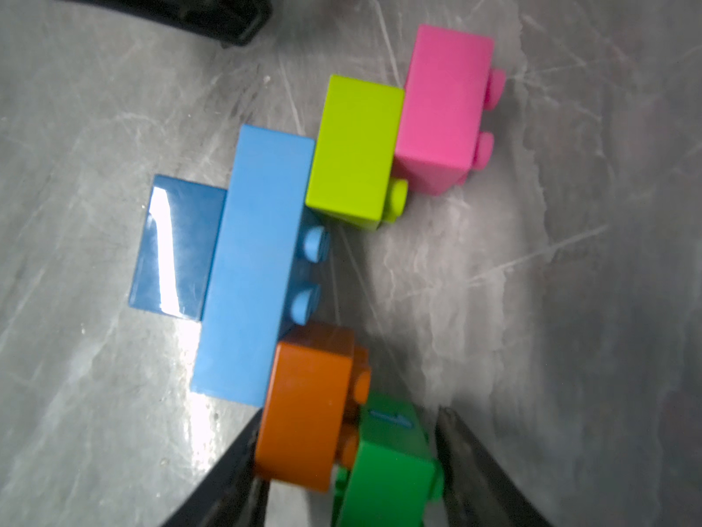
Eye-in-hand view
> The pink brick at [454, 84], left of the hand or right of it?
right
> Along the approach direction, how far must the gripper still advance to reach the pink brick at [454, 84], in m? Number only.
0.020
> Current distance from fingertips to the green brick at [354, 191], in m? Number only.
0.069
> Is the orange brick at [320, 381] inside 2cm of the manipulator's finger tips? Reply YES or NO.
NO.
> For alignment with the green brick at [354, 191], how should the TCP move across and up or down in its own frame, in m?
right by 0.001 and up by 0.069
